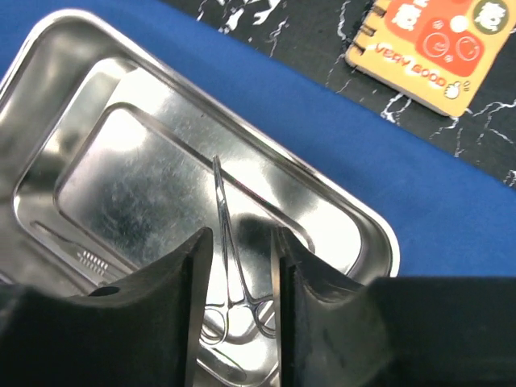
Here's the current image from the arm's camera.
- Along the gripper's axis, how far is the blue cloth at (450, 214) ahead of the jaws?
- 3.3 cm
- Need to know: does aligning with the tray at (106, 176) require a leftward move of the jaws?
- yes
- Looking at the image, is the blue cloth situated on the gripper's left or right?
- right
